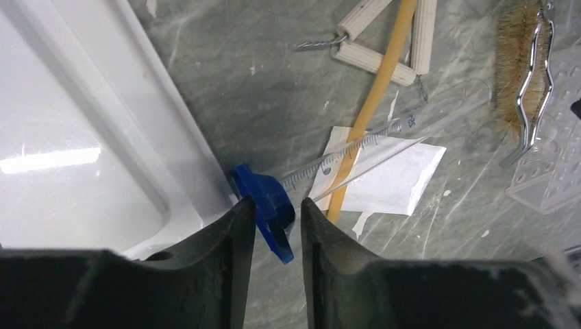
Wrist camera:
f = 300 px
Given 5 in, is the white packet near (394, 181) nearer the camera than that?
no
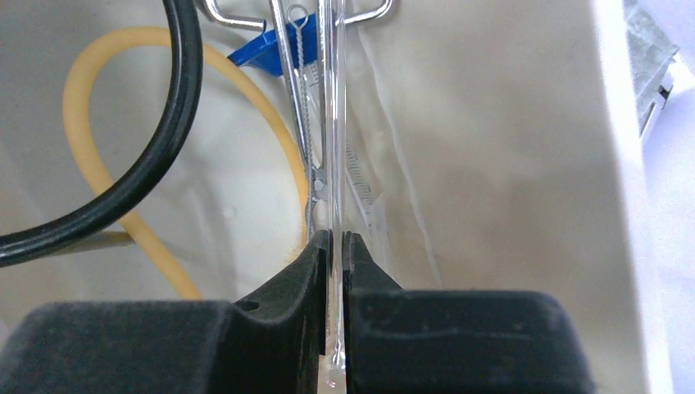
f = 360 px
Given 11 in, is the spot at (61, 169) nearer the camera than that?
yes
